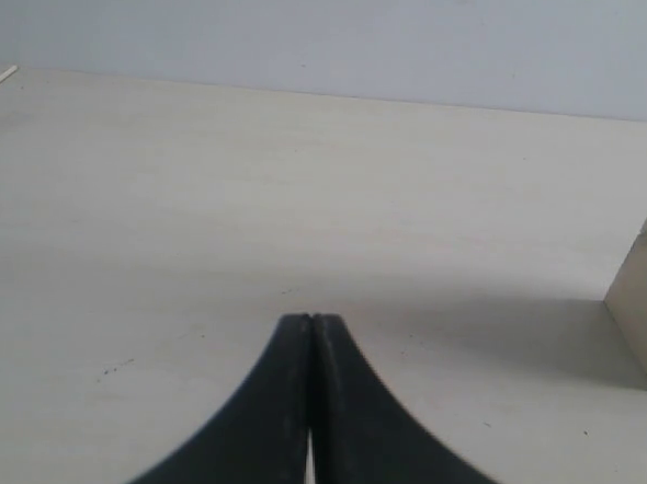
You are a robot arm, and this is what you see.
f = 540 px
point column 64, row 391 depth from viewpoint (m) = 0.307
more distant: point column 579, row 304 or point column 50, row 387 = point column 579, row 304
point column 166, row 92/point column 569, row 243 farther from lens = point column 166, row 92
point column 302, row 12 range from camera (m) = 0.605
